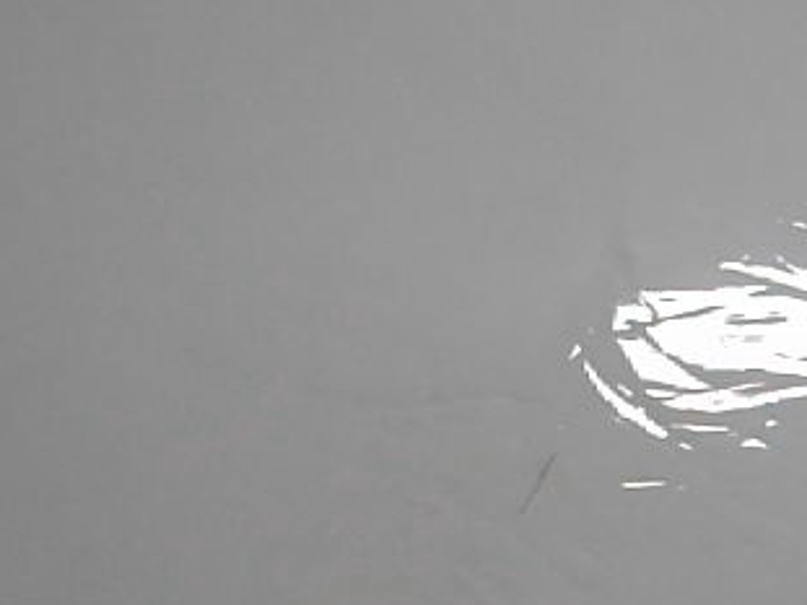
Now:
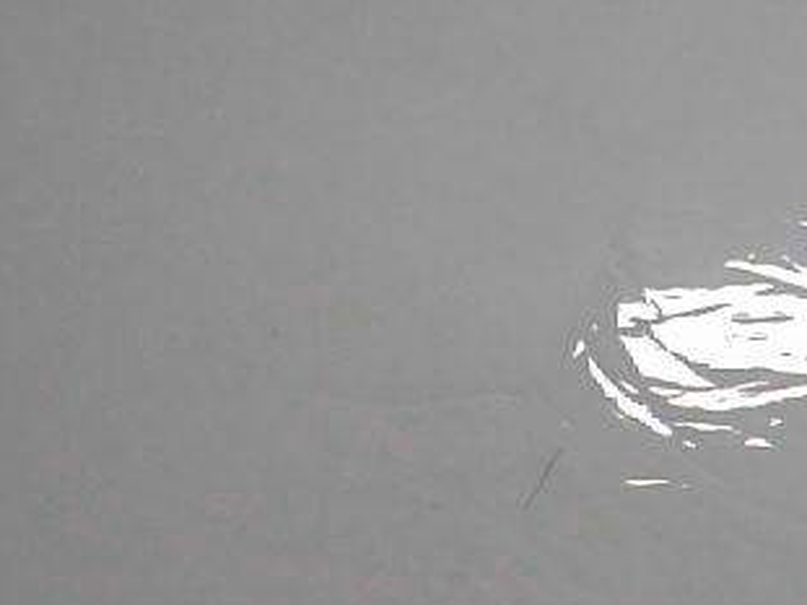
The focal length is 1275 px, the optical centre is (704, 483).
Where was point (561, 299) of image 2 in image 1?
[556, 302]
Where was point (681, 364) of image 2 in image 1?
[676, 366]
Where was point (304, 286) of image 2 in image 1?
[300, 291]
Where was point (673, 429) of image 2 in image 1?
[669, 431]
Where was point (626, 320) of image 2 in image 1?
[622, 323]
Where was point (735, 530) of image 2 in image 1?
[731, 532]
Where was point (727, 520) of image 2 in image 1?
[723, 522]
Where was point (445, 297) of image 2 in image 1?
[440, 301]
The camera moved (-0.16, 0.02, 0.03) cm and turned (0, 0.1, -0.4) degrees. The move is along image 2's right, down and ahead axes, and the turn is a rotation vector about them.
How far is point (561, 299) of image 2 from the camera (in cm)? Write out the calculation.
Match in image 1: (556, 302)
Lens distortion: small
Without the rotation = (556, 302) rotated by (0, -0.1, 0.4) degrees = (555, 301)
Shift in x = 555 - 561 = -6 px, too small to triangulate
Estimated depth: about 31.3 cm
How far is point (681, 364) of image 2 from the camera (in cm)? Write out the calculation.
Match in image 1: (676, 366)
Lens distortion: small
Without the rotation = (676, 366) rotated by (0, -0.1, 0.4) degrees = (675, 366)
Shift in x = 675 - 681 = -6 px, too small to triangulate
Estimated depth: about 30.9 cm
